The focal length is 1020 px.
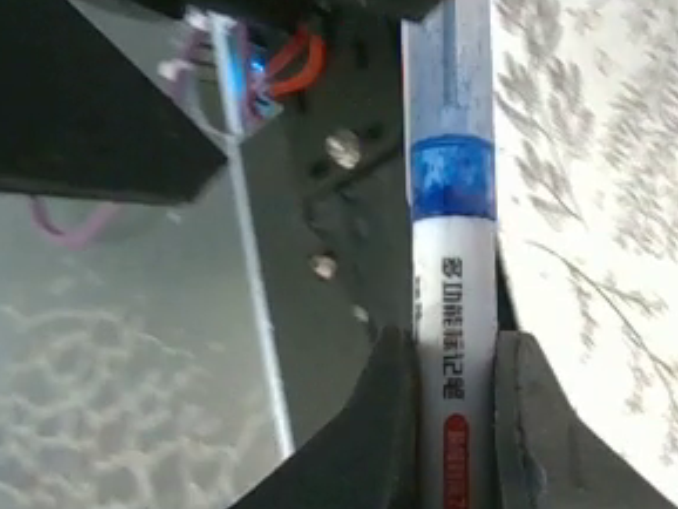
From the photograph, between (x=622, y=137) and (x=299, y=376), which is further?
(x=299, y=376)

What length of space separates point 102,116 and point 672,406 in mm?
202

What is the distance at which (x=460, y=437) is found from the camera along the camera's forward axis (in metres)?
0.126

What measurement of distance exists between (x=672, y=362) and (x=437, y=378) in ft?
0.661

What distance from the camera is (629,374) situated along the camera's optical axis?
319mm

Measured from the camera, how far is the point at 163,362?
0.519 meters

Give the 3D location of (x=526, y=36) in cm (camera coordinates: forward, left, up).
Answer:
(36.3, -6.9, 8.0)

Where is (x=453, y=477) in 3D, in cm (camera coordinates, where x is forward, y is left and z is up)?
(12.3, -1.4, -2.7)

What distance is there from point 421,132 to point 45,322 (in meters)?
0.513

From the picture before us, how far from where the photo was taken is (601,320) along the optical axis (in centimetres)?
32.9

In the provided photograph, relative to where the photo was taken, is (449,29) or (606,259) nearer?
(449,29)

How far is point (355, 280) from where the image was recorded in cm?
41.7

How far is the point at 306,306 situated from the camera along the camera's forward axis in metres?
0.438

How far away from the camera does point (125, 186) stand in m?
0.183

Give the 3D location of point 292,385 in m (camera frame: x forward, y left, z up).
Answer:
(0.441, 0.018, -0.056)

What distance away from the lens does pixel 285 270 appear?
0.451 meters

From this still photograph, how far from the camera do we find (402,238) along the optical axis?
40.1 cm

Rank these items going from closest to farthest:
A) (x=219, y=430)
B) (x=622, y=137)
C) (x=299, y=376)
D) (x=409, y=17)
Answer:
(x=409, y=17) < (x=622, y=137) < (x=299, y=376) < (x=219, y=430)

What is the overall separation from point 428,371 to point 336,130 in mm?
303

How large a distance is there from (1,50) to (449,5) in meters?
0.081

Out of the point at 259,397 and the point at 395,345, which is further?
the point at 259,397

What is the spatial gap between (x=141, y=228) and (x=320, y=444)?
1.496 ft

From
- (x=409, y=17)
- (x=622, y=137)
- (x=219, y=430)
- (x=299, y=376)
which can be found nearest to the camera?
(x=409, y=17)
